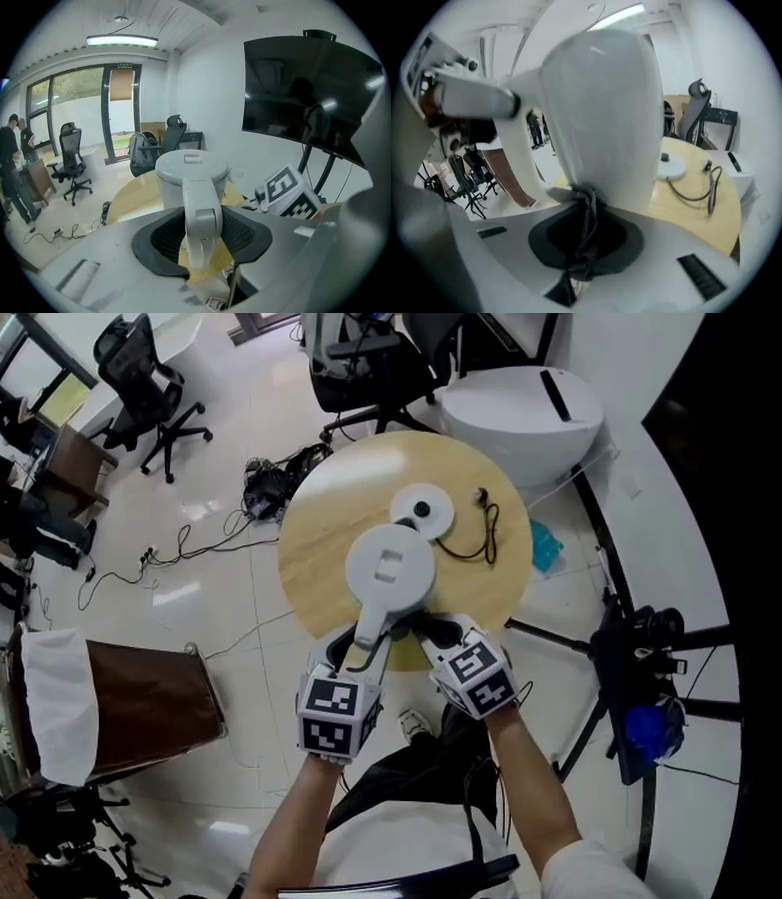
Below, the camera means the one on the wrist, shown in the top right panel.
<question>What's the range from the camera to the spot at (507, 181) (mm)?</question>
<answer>It's about 727 millimeters away.</answer>
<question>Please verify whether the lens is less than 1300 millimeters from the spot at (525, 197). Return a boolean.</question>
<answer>True</answer>
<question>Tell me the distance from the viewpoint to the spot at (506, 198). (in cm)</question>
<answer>The depth is 125.2 centimeters.</answer>
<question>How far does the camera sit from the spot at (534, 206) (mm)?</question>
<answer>Somewhere near 882 millimeters.</answer>
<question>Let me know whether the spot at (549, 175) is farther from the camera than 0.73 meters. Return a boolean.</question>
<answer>True</answer>
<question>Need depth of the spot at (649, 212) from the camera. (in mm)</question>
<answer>I'd say 146 millimeters.</answer>
